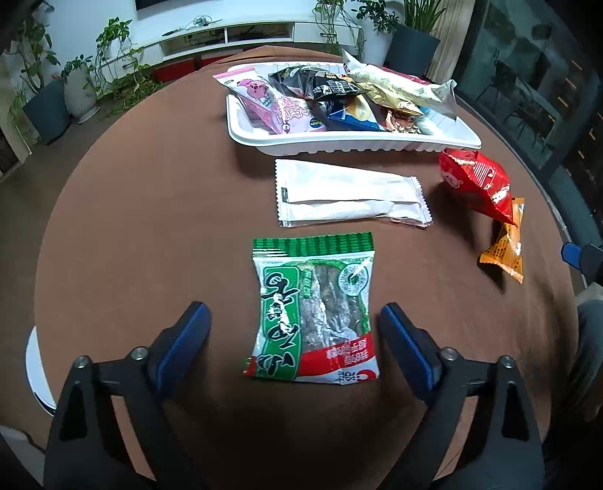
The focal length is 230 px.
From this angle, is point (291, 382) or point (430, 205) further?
point (430, 205)

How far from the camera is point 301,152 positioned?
0.610 ft

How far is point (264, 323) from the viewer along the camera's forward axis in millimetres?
114

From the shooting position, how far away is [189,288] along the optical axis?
0.408ft

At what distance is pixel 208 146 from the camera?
0.191 m

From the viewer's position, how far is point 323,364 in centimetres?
10.5

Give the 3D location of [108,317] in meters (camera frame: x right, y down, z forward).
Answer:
(-0.119, 0.047, 0.109)

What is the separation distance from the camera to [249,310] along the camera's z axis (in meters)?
0.123

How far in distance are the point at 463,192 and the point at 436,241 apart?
46 millimetres

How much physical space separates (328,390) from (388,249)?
9.4 cm

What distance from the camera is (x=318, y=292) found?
0.120m

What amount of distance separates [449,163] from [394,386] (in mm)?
154

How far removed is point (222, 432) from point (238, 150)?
0.206 m

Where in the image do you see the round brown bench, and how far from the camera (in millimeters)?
(151, 226), 143 millimeters

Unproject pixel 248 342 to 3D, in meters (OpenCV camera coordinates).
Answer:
(-0.024, 0.051, 0.114)

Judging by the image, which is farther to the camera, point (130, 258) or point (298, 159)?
point (298, 159)

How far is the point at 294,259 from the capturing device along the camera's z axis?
5.06 inches

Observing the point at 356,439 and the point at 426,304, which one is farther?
the point at 426,304

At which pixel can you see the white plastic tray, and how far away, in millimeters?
(351, 145), 175 millimeters
